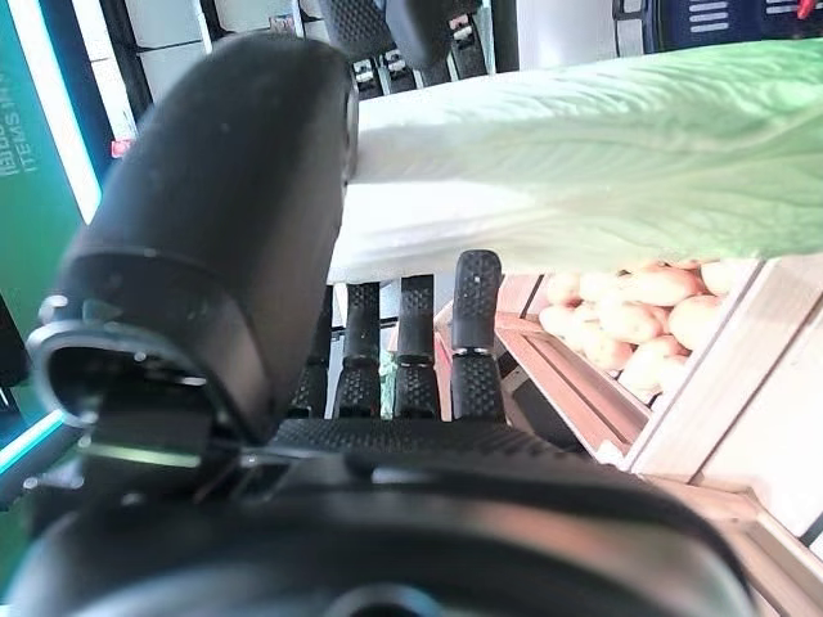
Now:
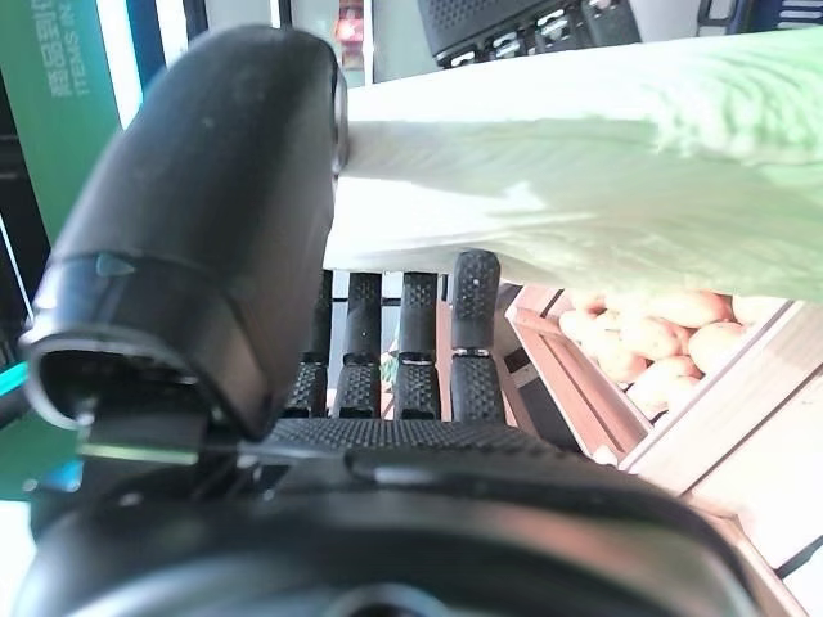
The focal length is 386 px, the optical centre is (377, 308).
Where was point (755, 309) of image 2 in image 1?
[726, 277]
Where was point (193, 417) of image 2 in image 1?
on the gripper
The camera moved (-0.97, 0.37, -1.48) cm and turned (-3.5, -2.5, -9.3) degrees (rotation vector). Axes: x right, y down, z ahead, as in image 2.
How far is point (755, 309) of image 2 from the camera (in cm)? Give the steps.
Same point in image 1: (726, 277)
Lens distortion: small
With the camera's turn undone = (726, 277) rotated by (3.5, 2.5, 9.3) degrees = (761, 312)
Shift in x = 761 - 755 = 6 px, too small to triangulate
Depth by eye ≈ 41.1 cm
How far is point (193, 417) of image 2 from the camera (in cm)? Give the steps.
Same point in image 1: it moves with the camera, so can't triangulate
Depth by eye ≈ 5.4 cm
